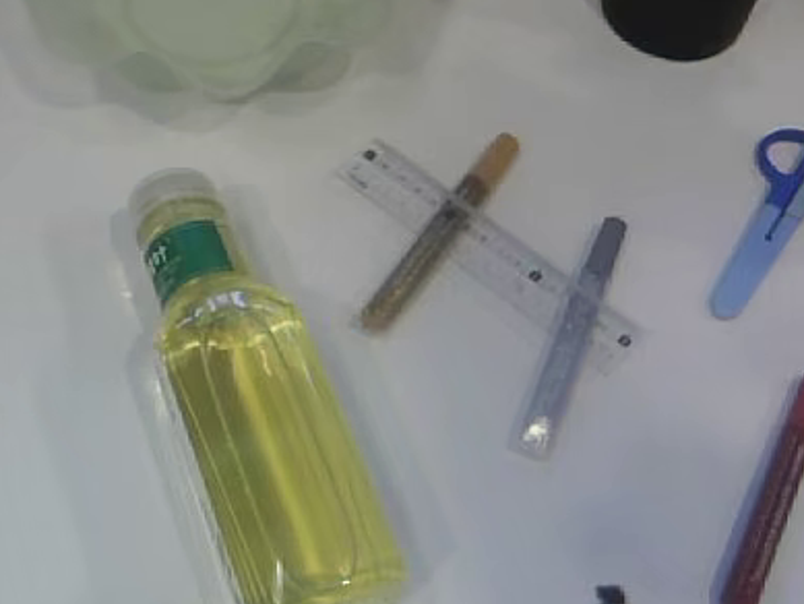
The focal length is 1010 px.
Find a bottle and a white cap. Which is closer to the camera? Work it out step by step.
Bottle: at (315, 561), depth ≈ 35.3 cm
White cap: at (172, 185), depth ≈ 43.1 cm
Comparison: 35.3 < 43.1
Closer: bottle
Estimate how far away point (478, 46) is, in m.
0.539
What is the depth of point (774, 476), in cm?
43.1
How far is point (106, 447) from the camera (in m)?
0.429
